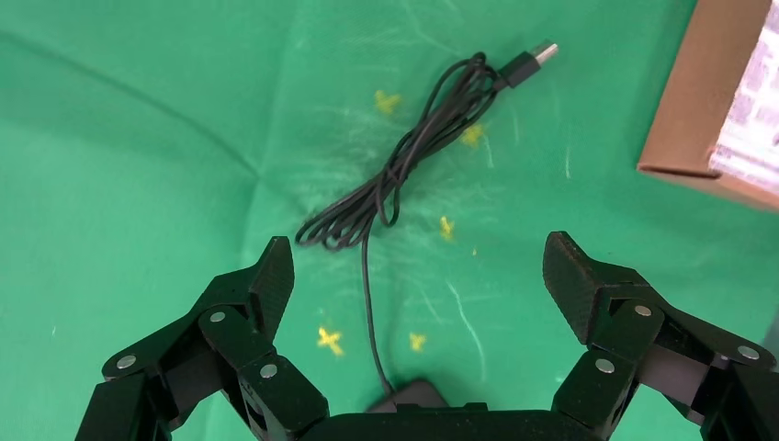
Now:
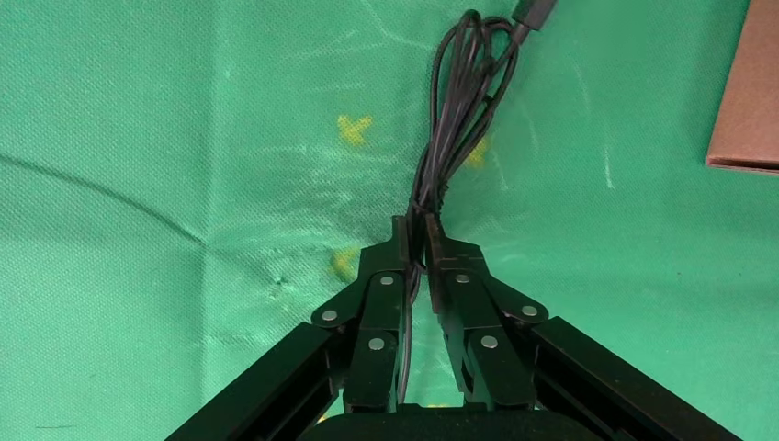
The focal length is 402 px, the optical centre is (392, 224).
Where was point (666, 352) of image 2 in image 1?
hidden
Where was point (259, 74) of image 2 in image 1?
[322, 50]
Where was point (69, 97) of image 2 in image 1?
[175, 43]
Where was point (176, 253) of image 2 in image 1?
[235, 179]
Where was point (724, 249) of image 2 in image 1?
[644, 237]
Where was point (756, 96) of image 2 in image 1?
[673, 122]
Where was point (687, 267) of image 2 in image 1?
[617, 247]
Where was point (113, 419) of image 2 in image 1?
[158, 310]
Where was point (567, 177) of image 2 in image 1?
[537, 164]
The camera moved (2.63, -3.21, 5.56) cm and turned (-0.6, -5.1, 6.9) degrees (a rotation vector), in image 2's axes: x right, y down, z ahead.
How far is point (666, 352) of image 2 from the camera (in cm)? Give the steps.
In image 1: hidden, so can't triangulate
Estimated depth: about 23.9 cm
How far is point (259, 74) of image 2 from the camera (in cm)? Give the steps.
In image 1: (322, 50)
Lens distortion: small
Without the rotation = (322, 50) rotated by (0.6, 5.1, -6.9) degrees = (338, 55)
Shift in x = 338 - 259 = 79 px
Pixels from centre = 338 - 392 = -54 px
Depth = (focal length * move right - pixels from centre * move ahead) / shift = (402 * 2.63 - (-54) * 5.56) / 79 = (1057.26 - (-300.24)) / 79 = 1357.5 / 79 = 17.2 cm
